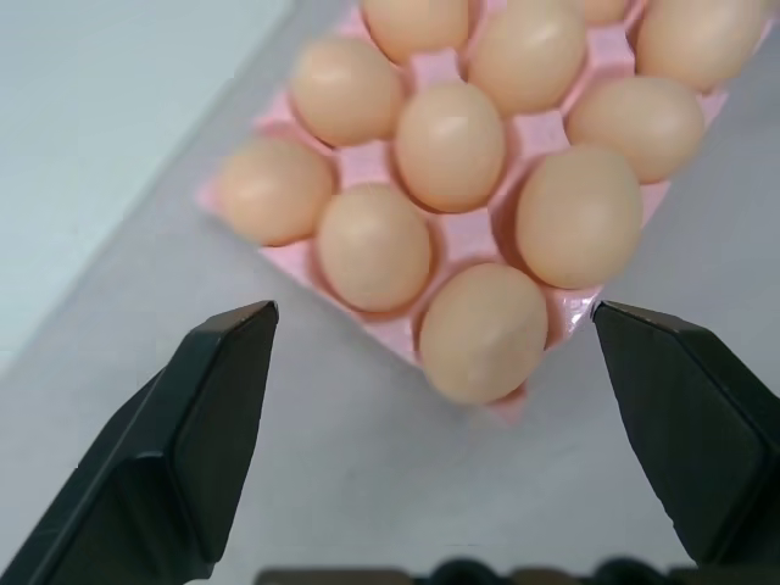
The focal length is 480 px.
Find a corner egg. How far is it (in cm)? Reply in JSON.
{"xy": [347, 96], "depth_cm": 15.9}
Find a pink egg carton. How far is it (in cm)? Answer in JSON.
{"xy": [478, 237], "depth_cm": 15.3}
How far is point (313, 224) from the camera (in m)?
0.156
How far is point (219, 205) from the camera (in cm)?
15.6
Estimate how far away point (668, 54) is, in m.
0.163
